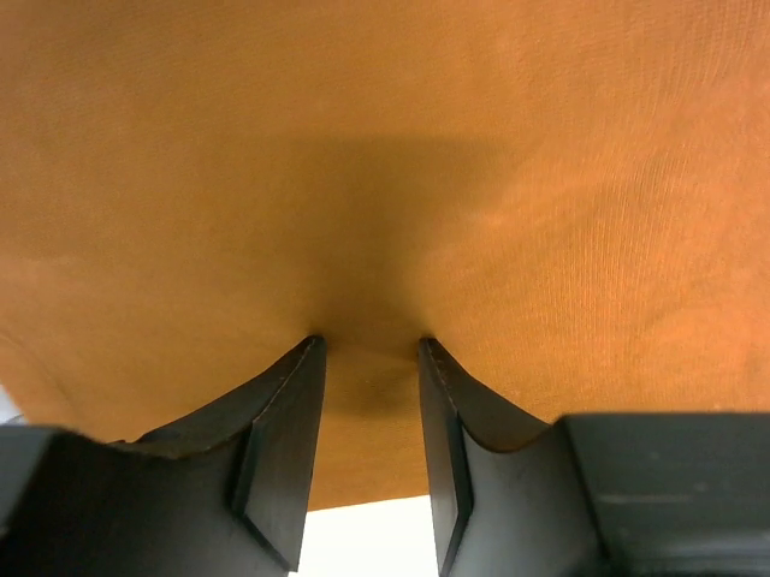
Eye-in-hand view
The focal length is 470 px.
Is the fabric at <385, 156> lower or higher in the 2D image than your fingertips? higher
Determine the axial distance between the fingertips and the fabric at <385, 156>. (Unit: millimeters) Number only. 13
